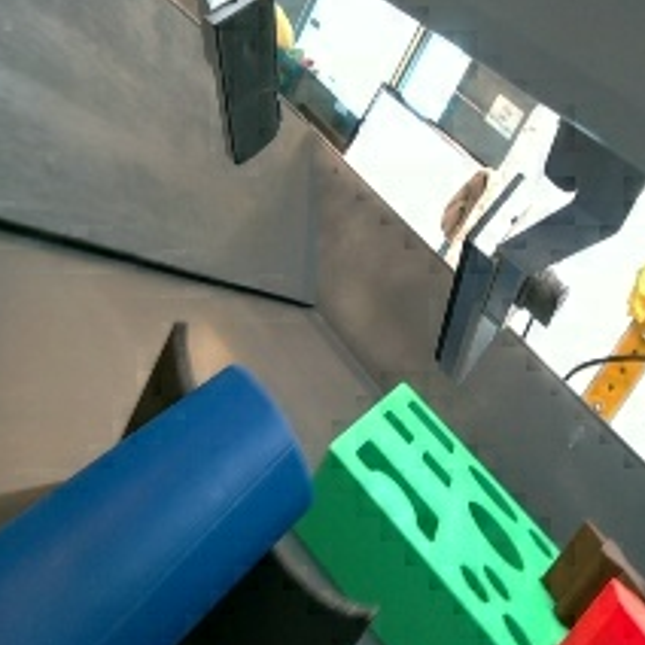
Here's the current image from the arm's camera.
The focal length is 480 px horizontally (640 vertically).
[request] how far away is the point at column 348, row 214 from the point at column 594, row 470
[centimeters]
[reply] Somewhere around 38.0 cm.
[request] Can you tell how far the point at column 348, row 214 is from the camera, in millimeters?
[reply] Its depth is about 662 mm.
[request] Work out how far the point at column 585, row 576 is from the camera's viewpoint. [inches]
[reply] Around 12.9 in.
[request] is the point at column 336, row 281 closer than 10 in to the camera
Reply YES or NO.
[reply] NO.
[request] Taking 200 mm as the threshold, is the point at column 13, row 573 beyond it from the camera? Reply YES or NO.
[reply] NO.
